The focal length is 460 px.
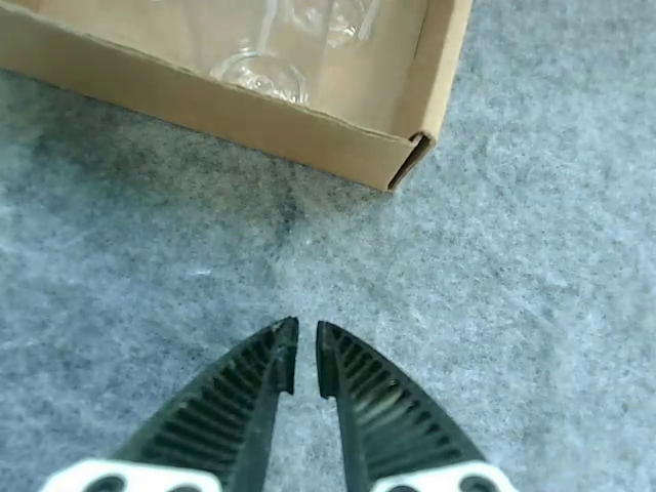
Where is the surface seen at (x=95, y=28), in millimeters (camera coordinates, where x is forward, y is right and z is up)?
(164, -86, 78)

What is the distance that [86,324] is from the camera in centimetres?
13.7

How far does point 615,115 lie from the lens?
0.20 meters

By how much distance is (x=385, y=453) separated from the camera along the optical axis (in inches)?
3.10

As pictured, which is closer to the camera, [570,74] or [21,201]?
[21,201]

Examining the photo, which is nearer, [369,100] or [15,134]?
[15,134]

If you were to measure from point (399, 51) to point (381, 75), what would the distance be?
14mm

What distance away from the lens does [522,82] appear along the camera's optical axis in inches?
7.69

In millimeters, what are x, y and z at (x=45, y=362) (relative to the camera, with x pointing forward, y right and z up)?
(132, -84, -33)

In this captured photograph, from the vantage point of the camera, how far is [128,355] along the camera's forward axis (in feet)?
0.45

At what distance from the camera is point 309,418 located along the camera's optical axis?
141mm

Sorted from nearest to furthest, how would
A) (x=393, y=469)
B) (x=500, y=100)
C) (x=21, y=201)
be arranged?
(x=393, y=469) < (x=21, y=201) < (x=500, y=100)

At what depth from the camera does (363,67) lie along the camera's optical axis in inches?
7.14

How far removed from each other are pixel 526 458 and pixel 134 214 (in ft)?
0.49

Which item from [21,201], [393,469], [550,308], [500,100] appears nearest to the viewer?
[393,469]

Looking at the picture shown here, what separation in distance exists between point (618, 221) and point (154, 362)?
6.96 inches

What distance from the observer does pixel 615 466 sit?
6.11 inches

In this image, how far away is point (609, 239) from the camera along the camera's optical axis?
0.18 metres

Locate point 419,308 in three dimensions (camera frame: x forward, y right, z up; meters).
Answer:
(0.158, 0.027, -0.021)

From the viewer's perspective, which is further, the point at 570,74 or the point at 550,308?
the point at 570,74

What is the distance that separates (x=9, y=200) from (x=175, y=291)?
5.8 centimetres

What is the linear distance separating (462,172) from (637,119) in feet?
0.29

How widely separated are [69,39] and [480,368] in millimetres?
158
